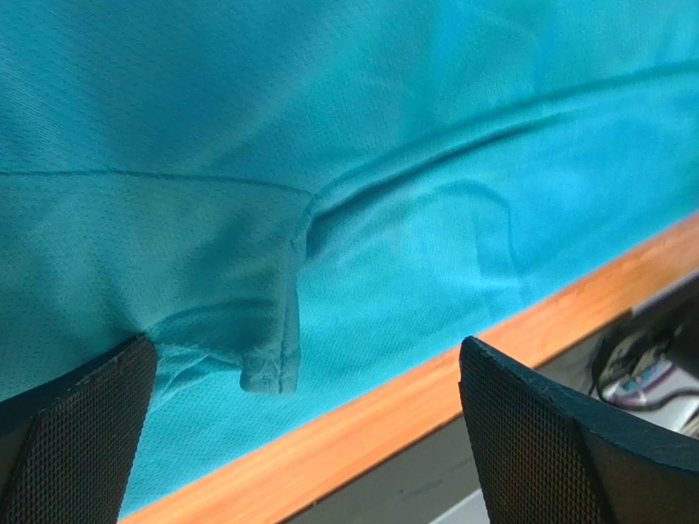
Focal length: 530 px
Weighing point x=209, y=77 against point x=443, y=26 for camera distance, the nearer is point x=209, y=77.
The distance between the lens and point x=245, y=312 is 16 centimetres.
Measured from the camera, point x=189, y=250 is 14 centimetres away.
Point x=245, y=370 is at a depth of 17 centimetres.
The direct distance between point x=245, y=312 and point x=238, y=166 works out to 5 centimetres.
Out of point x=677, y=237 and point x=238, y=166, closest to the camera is point x=238, y=166.
